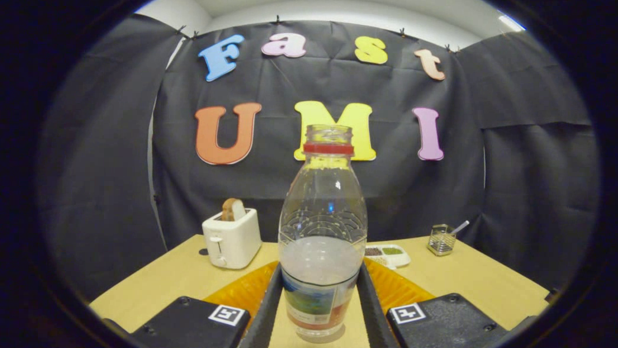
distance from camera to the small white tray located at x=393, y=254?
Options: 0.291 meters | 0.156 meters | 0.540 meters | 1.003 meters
0.540 meters
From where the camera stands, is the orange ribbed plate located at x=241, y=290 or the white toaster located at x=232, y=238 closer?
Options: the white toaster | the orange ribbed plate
the orange ribbed plate
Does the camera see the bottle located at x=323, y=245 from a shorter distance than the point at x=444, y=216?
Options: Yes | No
Yes
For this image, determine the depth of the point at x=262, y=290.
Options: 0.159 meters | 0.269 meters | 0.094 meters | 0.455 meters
0.094 meters
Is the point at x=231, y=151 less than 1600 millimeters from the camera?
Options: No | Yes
Yes
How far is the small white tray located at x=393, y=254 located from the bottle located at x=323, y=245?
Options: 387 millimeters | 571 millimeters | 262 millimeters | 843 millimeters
571 millimeters
